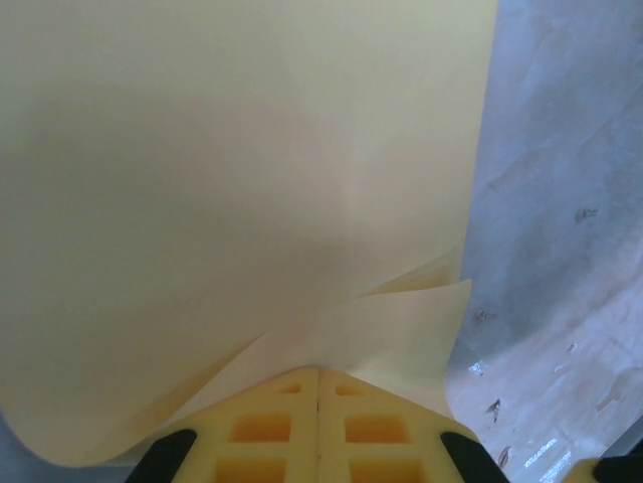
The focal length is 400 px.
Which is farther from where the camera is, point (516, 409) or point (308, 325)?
point (516, 409)

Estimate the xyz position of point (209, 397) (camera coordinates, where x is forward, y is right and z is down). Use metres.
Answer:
(0.078, -0.021, 0.030)

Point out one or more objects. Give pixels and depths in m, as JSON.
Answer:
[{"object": "paper", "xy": [252, 182], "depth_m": 0.066}]

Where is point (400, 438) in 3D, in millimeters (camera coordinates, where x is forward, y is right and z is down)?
(70, 15, 35)

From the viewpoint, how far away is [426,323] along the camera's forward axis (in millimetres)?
109

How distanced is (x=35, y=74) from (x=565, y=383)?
0.727ft

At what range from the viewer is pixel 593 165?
126 millimetres

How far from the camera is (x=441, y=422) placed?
6.7cm

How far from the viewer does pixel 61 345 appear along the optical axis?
0.060 meters

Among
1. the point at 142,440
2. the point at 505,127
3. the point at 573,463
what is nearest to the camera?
the point at 142,440

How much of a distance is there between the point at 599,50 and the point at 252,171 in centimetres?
10.4

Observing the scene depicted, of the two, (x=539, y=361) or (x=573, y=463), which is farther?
(x=573, y=463)

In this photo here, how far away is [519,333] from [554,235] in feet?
0.122

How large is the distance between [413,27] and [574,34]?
54 millimetres

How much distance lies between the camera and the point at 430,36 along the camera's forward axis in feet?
0.247

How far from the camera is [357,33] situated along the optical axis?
0.219ft

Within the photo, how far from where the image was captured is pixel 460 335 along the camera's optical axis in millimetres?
120

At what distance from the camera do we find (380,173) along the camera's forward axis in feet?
0.263
